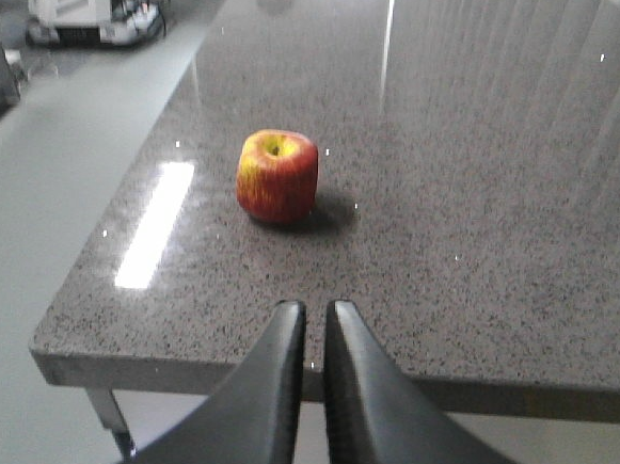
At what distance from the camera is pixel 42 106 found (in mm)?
2233

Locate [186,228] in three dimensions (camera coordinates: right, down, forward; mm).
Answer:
(-101, -3, 431)

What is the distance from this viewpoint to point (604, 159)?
52.9 cm

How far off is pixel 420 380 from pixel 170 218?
0.778 ft

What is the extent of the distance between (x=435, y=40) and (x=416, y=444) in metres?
0.77

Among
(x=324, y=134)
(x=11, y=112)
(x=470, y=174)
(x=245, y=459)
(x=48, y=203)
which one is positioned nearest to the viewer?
(x=245, y=459)

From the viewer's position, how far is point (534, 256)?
42.2 centimetres

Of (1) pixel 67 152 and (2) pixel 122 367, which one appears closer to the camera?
(2) pixel 122 367

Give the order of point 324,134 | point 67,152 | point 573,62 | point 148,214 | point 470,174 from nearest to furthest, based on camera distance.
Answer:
point 148,214 → point 470,174 → point 324,134 → point 573,62 → point 67,152

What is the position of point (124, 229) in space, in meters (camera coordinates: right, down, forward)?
(-0.149, -0.002, 0.428)

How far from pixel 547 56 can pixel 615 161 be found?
0.26 m

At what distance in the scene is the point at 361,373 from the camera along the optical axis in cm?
9.0

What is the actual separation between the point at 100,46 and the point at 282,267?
106.93 inches

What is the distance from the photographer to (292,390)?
8.8 centimetres

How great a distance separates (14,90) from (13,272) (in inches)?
44.03

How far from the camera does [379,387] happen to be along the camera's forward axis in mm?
85

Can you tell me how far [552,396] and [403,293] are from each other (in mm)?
113

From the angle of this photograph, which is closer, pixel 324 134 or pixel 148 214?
pixel 148 214

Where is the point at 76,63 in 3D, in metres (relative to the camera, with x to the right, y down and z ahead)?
(-1.135, -0.821, 2.560)

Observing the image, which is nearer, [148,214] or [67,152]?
[148,214]

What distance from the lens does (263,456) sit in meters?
0.07

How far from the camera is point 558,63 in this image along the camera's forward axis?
70.0 centimetres

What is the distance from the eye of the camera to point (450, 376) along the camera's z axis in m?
0.34
